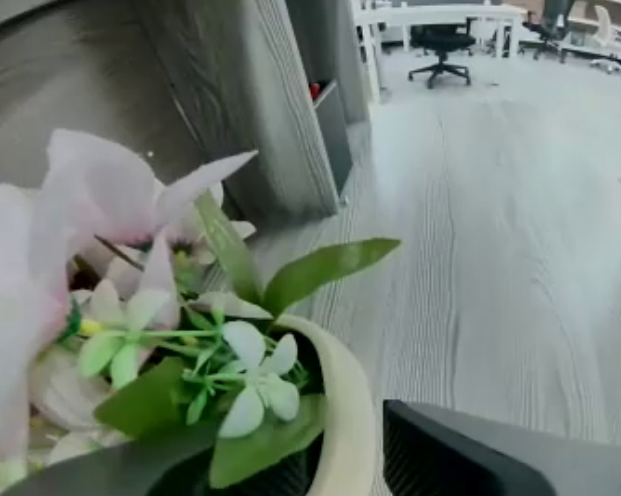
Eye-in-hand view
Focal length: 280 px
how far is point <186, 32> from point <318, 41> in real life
Approx. 26.8cm.
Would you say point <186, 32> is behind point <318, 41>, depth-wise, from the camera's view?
No.
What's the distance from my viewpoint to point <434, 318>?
Approx. 20.2cm.
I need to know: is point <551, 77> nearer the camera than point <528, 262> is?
No.
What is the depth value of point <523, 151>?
Approx. 31.5cm.
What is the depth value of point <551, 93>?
Approx. 186.5cm.
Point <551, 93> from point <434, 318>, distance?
Approx. 306.4cm.
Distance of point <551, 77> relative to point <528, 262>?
Approx. 353.5cm.
